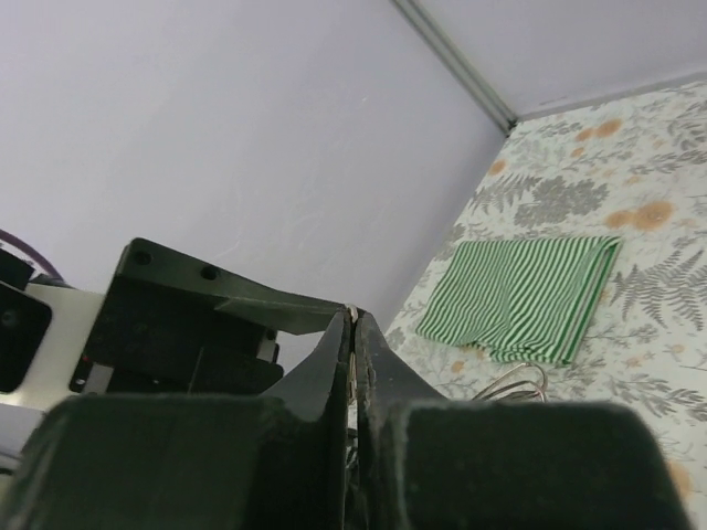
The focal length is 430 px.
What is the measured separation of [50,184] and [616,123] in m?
0.868

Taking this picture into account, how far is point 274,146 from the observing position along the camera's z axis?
2.492 ft

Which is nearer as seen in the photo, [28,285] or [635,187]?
[28,285]

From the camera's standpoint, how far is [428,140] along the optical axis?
2.906 feet

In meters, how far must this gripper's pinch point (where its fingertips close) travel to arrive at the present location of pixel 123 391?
0.126

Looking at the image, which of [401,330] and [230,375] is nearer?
[230,375]

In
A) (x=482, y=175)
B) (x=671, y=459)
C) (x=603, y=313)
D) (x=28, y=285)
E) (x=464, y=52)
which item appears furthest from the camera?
(x=482, y=175)

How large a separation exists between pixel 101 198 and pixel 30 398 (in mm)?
558

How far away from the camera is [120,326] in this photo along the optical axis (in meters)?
0.201

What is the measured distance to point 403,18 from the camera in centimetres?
82.7

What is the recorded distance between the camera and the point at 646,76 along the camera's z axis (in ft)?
2.212

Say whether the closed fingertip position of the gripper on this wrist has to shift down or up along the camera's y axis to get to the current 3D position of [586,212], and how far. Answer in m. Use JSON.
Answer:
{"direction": "up", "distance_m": 0.100}

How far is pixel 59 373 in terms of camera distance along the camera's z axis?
196 mm

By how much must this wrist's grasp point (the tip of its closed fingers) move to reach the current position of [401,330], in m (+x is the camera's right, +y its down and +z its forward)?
(0.080, 0.091, 0.632)

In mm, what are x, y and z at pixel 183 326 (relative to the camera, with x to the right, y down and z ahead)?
(-86, 28, 213)

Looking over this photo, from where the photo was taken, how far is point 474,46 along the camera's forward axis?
2.714 feet

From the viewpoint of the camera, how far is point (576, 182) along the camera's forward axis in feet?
2.177

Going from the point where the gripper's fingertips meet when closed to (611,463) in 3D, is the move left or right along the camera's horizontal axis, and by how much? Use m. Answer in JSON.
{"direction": "right", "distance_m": 0.019}

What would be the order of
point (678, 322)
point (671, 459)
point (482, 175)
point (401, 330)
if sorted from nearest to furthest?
point (671, 459) < point (678, 322) < point (401, 330) < point (482, 175)

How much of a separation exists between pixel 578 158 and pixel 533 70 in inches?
8.65

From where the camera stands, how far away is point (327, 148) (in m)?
0.800

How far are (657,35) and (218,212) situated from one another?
71.8 centimetres

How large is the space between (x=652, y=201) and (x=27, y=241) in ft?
2.833

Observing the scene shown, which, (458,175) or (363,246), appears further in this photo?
(458,175)

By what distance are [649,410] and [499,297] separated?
24.6 centimetres

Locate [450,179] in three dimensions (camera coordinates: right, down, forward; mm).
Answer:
(197, -193, 920)

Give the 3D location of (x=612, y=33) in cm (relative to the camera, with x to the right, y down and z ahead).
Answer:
(38.6, -35.8, 64.6)
